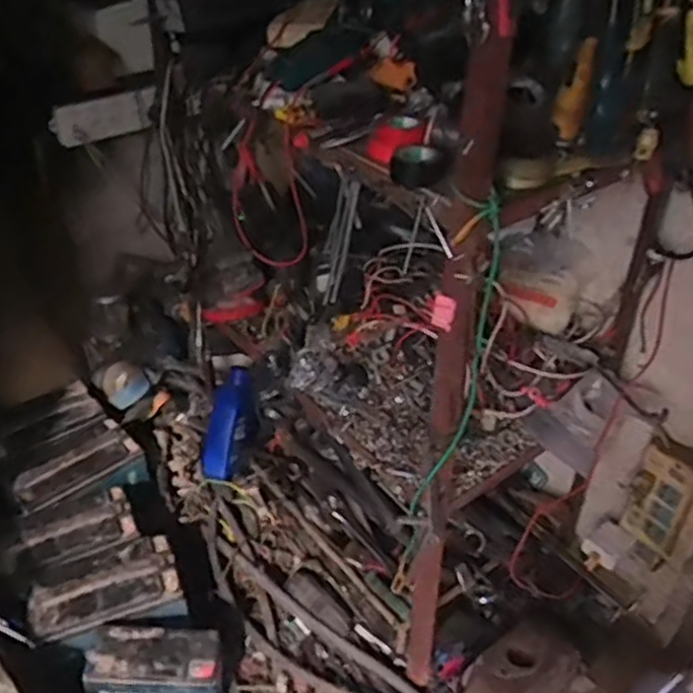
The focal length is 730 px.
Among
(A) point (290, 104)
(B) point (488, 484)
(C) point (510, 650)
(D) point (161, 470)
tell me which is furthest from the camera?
(D) point (161, 470)

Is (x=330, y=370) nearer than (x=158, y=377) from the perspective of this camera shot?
Yes

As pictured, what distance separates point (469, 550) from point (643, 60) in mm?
807

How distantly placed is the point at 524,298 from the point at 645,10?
455 millimetres

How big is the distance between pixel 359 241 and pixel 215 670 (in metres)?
0.635

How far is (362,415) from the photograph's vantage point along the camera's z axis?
1.013 m

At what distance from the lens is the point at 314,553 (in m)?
1.266

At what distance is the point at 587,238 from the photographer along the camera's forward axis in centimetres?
98.8

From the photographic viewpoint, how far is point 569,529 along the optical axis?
4.046 feet

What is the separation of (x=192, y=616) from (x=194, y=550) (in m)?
0.114

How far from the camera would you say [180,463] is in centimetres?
137.0

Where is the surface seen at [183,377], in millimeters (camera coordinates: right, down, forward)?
(-336, 64, 1488)

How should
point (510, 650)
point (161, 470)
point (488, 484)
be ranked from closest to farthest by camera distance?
point (488, 484) < point (510, 650) < point (161, 470)

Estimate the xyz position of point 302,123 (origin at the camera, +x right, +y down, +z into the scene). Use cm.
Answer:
(-5.0, -25.3, 82.7)

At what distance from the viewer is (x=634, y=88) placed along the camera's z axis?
678mm

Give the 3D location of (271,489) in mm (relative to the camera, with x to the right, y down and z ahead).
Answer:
(-137, 260, 1328)

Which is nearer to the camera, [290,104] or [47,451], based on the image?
[290,104]

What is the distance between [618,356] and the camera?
1.017m

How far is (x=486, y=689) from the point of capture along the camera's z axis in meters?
1.005

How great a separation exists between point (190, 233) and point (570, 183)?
23.80 inches

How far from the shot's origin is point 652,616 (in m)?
1.191

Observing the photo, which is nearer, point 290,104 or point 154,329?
point 290,104

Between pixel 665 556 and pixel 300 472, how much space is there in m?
0.604
